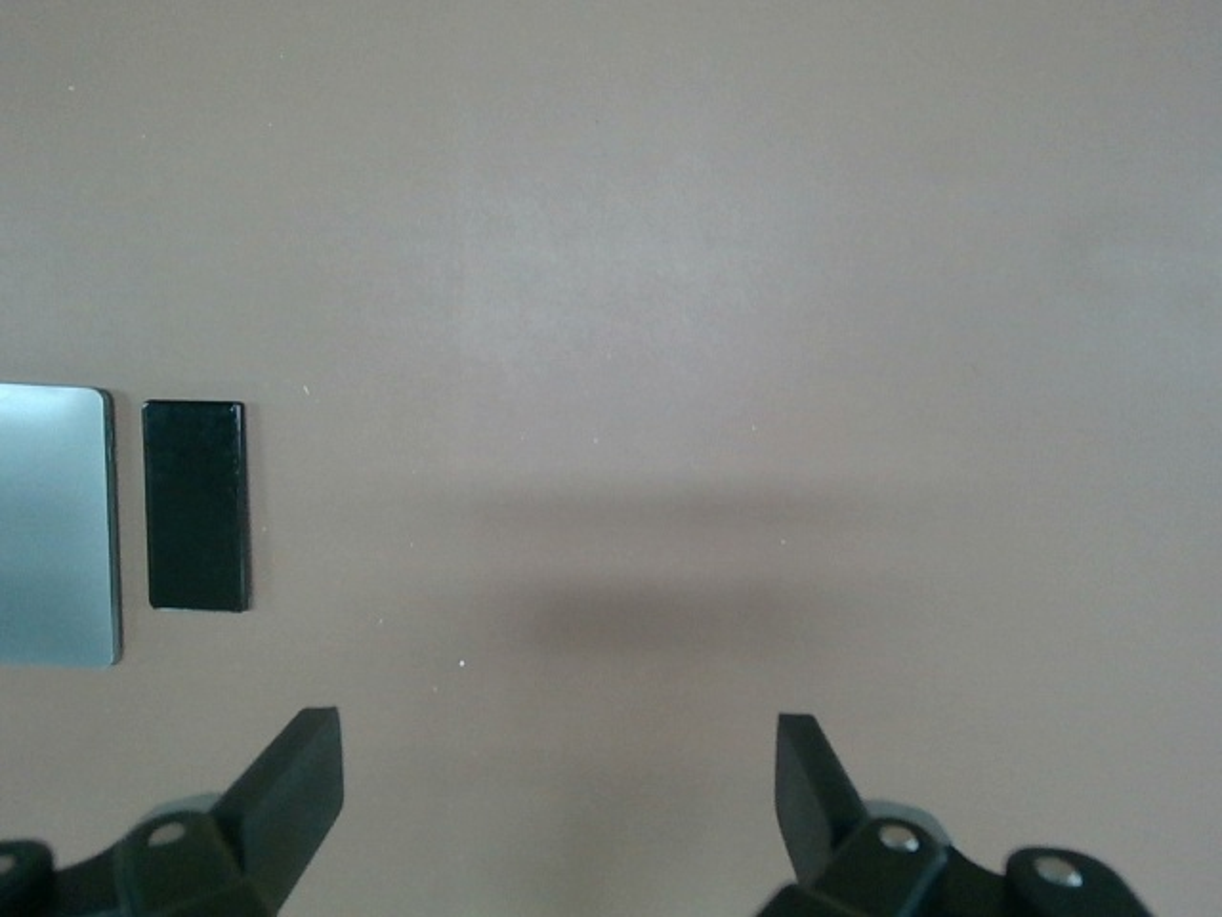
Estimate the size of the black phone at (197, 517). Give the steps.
Real size ≈ 15.4 cm
Edges: (194, 402), (200, 608)
Apparent size = √((200 - 194)² + (608 - 402)²) = 206 px
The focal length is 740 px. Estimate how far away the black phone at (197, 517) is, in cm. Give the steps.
Depth = focal length · real size / apparent size = 740 · 15.4 / 206 = 55.3 cm
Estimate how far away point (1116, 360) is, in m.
0.525
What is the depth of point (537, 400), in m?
0.535
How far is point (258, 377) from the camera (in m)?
0.536
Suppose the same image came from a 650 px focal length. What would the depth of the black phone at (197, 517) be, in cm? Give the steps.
Depth = focal length · real size / apparent size = 650 · 15.4 / 206 = 48.6 cm
